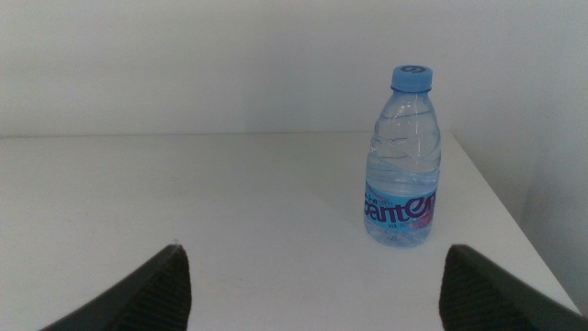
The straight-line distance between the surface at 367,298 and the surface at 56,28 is 54 centimetres.
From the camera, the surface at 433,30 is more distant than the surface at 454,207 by 11 centimetres.
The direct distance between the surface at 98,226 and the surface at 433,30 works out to 49 centimetres.
